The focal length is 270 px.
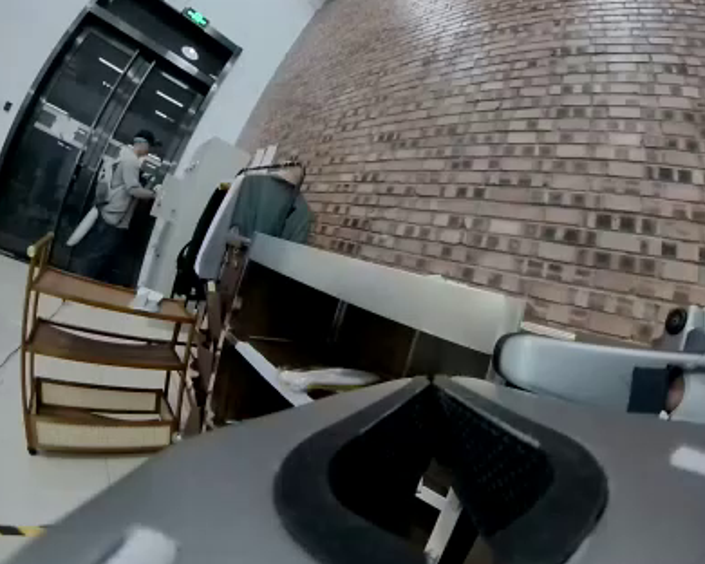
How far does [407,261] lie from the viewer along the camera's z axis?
3.456 ft

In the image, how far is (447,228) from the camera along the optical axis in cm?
95.5

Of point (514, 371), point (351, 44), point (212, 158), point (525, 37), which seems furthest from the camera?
point (212, 158)

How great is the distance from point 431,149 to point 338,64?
5.328 feet

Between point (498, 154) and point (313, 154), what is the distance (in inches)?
50.63

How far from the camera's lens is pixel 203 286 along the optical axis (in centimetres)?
199.6

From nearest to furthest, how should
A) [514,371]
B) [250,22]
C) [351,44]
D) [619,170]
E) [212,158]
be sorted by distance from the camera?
[514,371] → [619,170] → [351,44] → [212,158] → [250,22]

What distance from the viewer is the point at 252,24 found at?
2.783 m

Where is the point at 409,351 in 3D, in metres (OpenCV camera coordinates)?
(0.179, 0.231, 0.874)

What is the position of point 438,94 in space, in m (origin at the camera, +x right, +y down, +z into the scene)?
(0.386, -0.931, 1.116)

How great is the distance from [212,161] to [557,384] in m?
2.964

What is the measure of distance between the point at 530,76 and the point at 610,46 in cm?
39.3

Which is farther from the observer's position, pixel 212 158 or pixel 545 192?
pixel 212 158

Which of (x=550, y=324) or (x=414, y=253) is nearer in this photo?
(x=550, y=324)

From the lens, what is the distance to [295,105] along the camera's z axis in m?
2.275

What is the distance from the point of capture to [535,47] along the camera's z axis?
0.775m

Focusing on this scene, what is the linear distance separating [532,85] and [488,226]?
26.19 inches

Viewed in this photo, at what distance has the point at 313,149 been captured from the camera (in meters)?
1.784

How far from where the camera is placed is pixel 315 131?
184.7 cm

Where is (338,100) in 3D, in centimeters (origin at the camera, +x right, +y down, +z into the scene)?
(-15.4, -129.7, 174.9)

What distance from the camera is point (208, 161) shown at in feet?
7.860

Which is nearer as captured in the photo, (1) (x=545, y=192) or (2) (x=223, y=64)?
(1) (x=545, y=192)

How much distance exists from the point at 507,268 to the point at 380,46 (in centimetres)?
194.0
